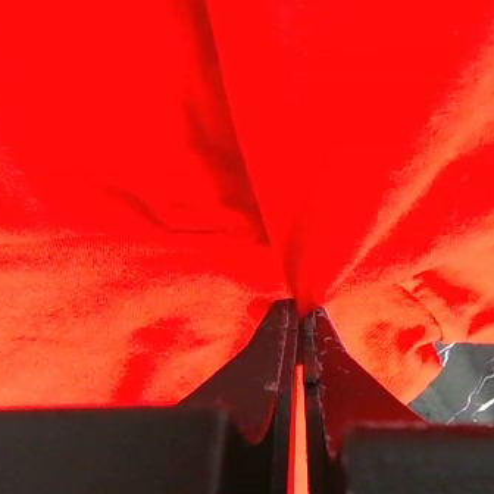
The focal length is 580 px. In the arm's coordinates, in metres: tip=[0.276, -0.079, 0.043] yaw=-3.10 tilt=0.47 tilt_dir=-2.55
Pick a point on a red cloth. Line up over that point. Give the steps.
Red cloth: pixel (141, 113)
Where the gripper would land: (262, 248)
Offset right in the image ≈ -0.028 m
Offset up in the image ≈ 0.048 m
Image right, in the arm's axes = (cos(yaw), sin(yaw)) = (cos(-3.10), sin(-3.10)) = (-0.999, -0.042)
Image up, in the arm's axes = (-sin(yaw), cos(yaw)) = (0.042, -0.999)
Move = offset right × image right + offset up × image up = -0.028 × (-0.999, -0.042) + 0.048 × (0.042, -0.999) = (0.030, -0.047) m
New position = tip + move = (0.276, -0.079) + (0.030, -0.047) = (0.306, -0.126) m
Length of the move = √(0.030² + (-0.047)²) = 0.056 m
Lined up already (within 0.02 m)? 0.056 ≥ 0.02, so no
